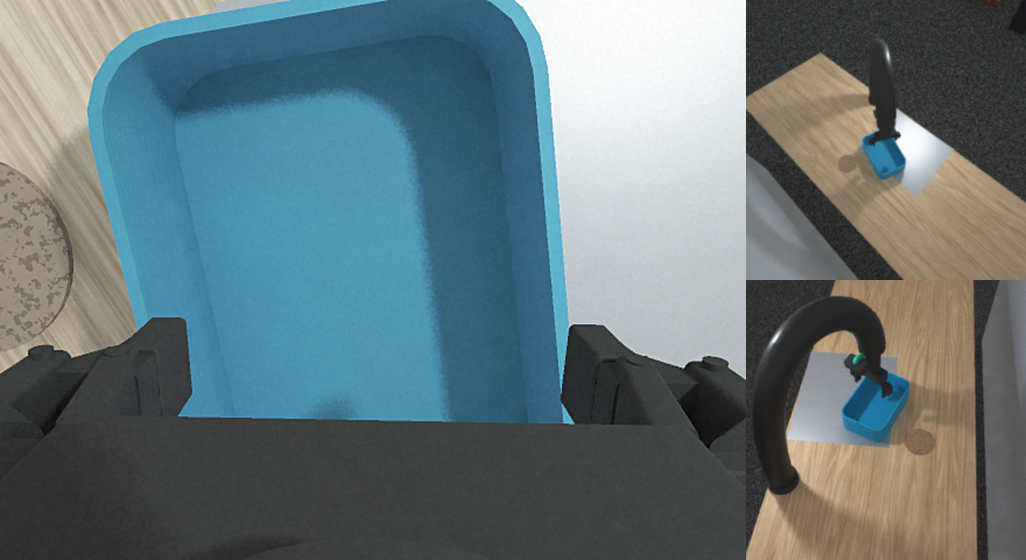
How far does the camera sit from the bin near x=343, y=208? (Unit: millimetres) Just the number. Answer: 245
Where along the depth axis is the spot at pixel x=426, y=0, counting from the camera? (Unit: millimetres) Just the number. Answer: 176
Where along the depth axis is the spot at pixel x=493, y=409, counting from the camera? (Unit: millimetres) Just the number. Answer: 264
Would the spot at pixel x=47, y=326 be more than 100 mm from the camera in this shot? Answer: yes
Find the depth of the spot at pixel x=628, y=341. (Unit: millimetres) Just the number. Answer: 259
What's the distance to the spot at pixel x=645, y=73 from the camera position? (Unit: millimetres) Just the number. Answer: 233
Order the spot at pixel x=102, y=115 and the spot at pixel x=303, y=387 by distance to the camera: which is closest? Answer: spot at pixel x=102, y=115
